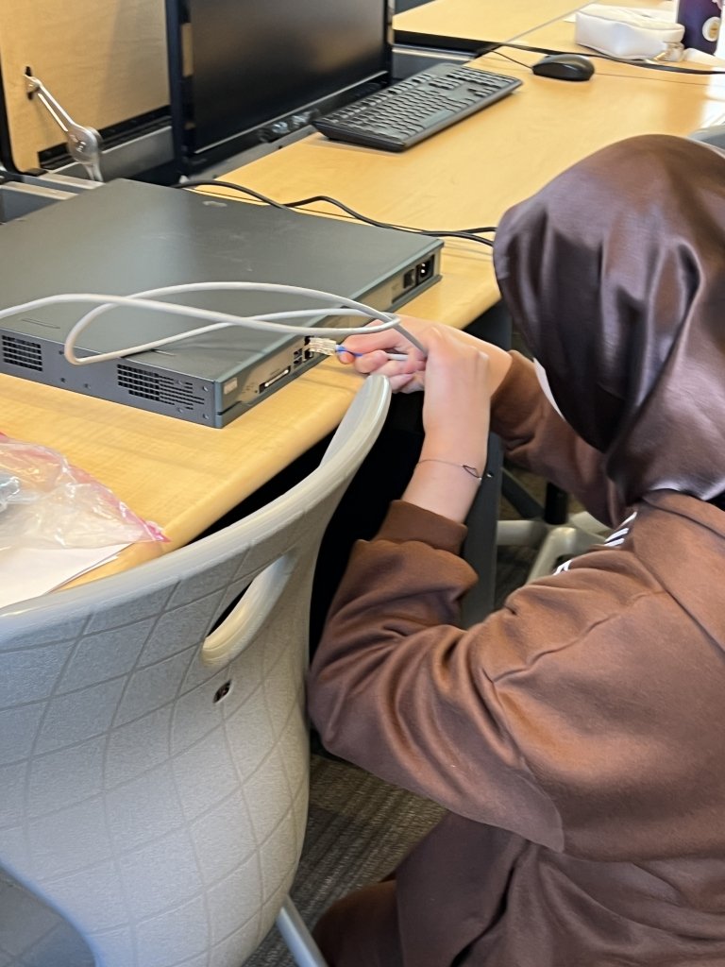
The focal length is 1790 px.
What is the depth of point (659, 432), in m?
1.531
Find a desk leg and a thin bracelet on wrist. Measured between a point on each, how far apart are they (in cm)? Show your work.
Desk leg: pixel (487, 488), depth: about 226.0 cm
Thin bracelet on wrist: pixel (461, 466), depth: about 178.4 cm
Offset in the image plane: about 6.4 cm
Depth offset = 226.0 - 178.4 = 47.6 cm
Total distance = sqrt(offset in the image plane^2 + depth offset^2) = sqrt(6.4^2 + 47.6^2) = 48.0 cm
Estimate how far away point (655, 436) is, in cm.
153.5
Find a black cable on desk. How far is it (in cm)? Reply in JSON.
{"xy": [345, 207], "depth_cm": 221.3}
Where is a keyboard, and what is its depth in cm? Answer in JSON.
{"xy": [414, 107], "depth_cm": 263.0}
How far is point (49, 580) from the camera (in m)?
1.509
